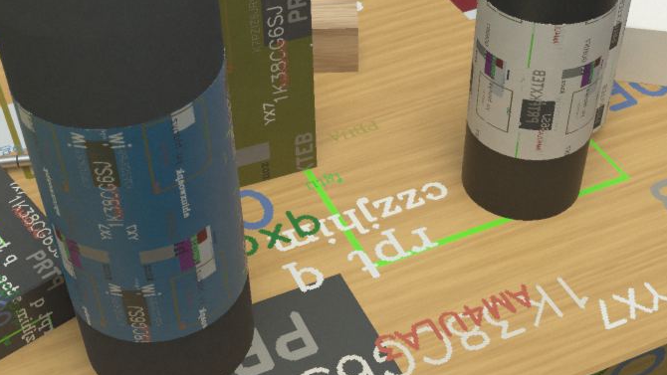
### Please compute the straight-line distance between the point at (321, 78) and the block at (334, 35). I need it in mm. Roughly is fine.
roughly 28 mm

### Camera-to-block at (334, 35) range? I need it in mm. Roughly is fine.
roughly 578 mm

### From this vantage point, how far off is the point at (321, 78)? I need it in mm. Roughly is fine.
roughly 592 mm

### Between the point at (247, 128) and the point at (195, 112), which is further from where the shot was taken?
the point at (247, 128)

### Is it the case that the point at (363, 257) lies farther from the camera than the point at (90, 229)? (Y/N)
Y

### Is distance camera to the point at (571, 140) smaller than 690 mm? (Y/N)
Y

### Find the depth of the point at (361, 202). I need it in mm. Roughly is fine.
roughly 516 mm

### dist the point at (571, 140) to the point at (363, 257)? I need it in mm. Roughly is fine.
roughly 111 mm

